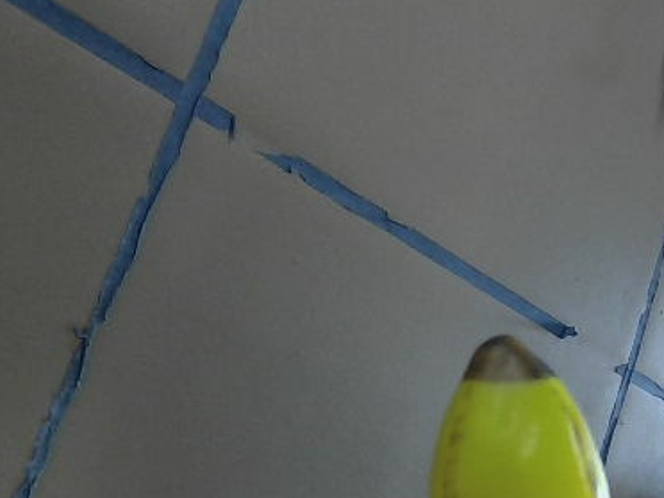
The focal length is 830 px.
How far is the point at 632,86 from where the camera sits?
0.580 meters

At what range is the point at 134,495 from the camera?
0.361 m

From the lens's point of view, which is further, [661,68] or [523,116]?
[661,68]

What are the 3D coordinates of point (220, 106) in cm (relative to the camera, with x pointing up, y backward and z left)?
(6.3, -38.1, 4.9)

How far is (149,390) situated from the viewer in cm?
36.4

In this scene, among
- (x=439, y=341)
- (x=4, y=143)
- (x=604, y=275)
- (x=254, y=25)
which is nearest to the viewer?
(x=4, y=143)

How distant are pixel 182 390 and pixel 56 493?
0.067 meters

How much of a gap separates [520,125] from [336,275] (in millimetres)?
166

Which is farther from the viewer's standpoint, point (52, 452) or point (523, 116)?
point (523, 116)

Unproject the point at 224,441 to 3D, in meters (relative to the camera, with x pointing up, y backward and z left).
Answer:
(-0.090, -0.388, 0.050)

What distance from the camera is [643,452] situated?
0.617 meters

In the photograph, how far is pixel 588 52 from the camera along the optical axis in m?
0.546

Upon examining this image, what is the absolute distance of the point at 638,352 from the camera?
606 mm

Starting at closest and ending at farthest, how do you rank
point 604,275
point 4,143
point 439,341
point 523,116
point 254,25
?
point 4,143 < point 254,25 < point 439,341 < point 523,116 < point 604,275

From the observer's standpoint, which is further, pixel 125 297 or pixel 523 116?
pixel 523 116

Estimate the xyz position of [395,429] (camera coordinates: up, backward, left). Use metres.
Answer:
(-0.100, -0.454, -0.035)

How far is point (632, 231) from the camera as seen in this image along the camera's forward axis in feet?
1.940

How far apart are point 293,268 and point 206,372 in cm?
6.6

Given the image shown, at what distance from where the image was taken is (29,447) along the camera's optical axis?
334mm

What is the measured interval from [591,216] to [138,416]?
340 mm

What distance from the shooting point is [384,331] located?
1.465ft

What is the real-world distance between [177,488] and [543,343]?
0.874 ft

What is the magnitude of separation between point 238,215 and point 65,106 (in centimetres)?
8.7
